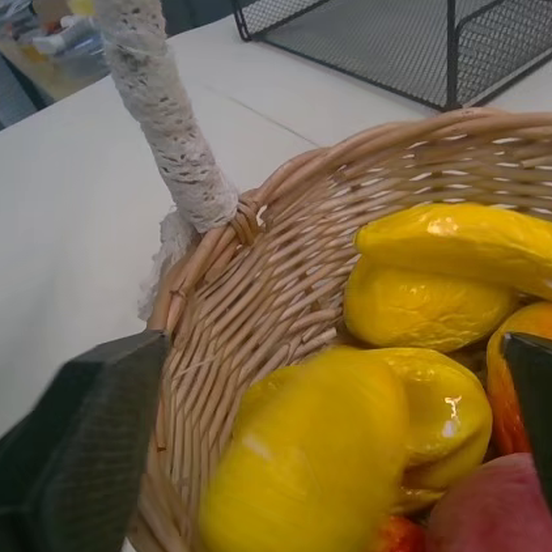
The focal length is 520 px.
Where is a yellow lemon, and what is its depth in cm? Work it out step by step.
Pixel: (396, 306)
Edges: (346, 295), (494, 327)
Size in the image = √((494 − 346)² + (327 − 295)²) = 151 px
Physical size ≈ 5.9 cm
Distance = focal length × physical size / size in the image = 520 × 5.9 / 151 = 20.3 cm
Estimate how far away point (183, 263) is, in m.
0.180
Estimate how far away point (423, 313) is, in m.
0.200
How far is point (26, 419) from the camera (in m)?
0.066
